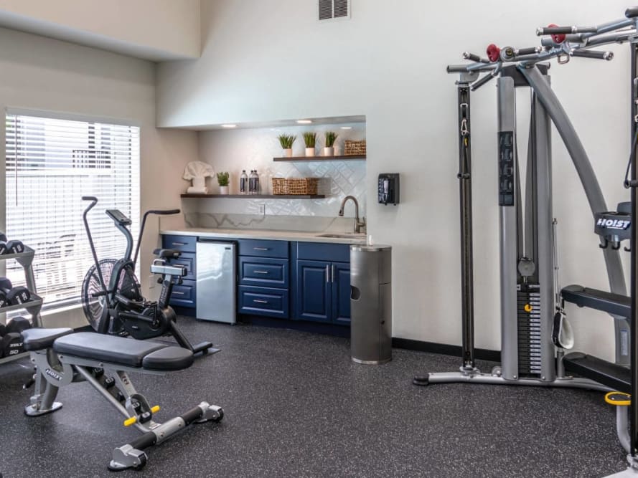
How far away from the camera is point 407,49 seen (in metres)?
4.57

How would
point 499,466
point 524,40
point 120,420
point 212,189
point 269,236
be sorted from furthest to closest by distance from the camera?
point 212,189, point 269,236, point 524,40, point 120,420, point 499,466

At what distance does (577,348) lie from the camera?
4059 mm

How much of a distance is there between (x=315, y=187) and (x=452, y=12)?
84.4 inches

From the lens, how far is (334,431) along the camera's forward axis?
3.13m

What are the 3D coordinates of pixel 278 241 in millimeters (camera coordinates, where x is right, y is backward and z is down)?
(-396, -5313, 28)

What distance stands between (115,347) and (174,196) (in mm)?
3525

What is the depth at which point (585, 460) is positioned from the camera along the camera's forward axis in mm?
2760

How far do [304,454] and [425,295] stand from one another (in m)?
2.11

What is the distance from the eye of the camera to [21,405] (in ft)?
11.6

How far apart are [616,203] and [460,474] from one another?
2345 millimetres

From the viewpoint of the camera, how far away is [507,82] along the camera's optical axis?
3.55 m

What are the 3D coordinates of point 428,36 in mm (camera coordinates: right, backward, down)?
(893, -4476, -1656)

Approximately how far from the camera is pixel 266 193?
613 cm

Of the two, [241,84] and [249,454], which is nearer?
[249,454]

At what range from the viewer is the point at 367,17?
475 cm

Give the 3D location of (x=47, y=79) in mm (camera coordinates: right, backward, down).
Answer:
(-2400, -4876, -1417)

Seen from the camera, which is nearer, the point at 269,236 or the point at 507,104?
the point at 507,104

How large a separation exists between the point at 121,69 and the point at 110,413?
143 inches

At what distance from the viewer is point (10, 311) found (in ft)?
14.3

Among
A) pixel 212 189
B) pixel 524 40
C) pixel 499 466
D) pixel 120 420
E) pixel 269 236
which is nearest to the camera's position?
pixel 499 466

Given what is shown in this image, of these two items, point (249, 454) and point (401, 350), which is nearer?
point (249, 454)

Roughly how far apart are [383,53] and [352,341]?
2452mm
